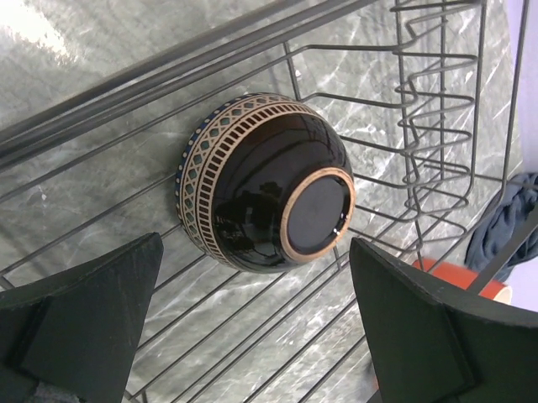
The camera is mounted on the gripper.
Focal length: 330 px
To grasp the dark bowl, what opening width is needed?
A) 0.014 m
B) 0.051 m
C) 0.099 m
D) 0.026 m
C
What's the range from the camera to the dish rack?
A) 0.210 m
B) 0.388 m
A
